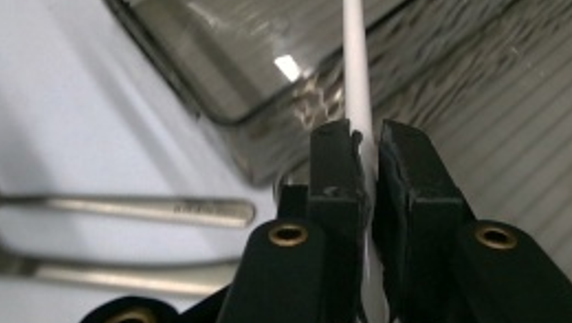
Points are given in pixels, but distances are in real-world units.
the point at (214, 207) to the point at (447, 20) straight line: 14.7 cm
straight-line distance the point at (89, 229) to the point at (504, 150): 21.0 cm
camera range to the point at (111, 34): 29.1 cm
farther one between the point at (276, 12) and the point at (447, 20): the point at (276, 12)
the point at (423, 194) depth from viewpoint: 7.2 cm
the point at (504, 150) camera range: 23.5 cm
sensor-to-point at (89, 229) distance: 24.4 cm
